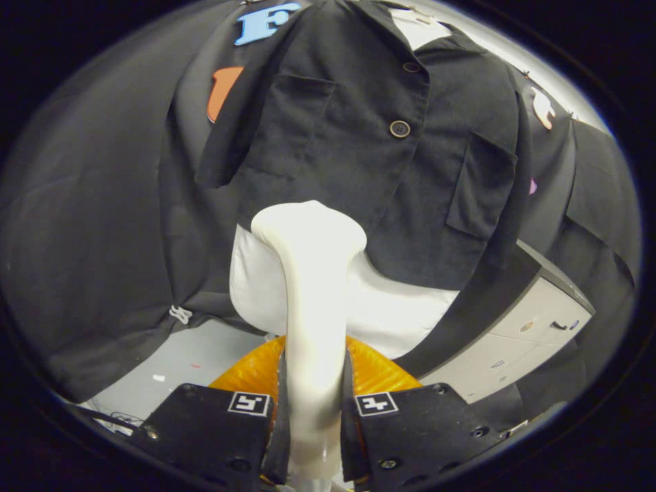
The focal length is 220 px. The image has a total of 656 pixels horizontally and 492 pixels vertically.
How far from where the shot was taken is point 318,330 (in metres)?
0.111

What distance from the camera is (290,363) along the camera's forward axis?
0.332ft

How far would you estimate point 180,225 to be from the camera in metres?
0.777

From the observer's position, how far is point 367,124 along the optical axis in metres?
0.206

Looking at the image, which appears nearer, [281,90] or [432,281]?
[281,90]

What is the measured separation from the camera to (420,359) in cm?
42.4

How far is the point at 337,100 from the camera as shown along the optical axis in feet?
0.642

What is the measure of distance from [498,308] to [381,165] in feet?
1.087

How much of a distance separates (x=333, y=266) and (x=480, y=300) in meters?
0.358

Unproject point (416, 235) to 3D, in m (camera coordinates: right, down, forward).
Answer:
(0.108, -0.015, 0.254)

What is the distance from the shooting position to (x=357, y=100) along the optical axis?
19.6 centimetres

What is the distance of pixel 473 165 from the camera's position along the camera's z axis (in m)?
0.218

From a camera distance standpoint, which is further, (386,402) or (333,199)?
(333,199)

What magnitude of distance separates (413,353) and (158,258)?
104.4 centimetres

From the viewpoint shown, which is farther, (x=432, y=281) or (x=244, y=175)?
(x=432, y=281)

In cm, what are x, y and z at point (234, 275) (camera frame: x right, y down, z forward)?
(-12.5, 4.6, 27.5)

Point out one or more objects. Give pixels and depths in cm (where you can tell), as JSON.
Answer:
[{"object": "black buttoned jacket", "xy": [367, 150], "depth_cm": 21.6}, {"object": "grey-white cabinet", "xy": [525, 335]}, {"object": "white mannequin torso", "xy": [395, 307], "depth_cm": 28.1}, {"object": "white garment steamer", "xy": [313, 287], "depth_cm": 12.4}]

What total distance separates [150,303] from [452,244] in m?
1.267
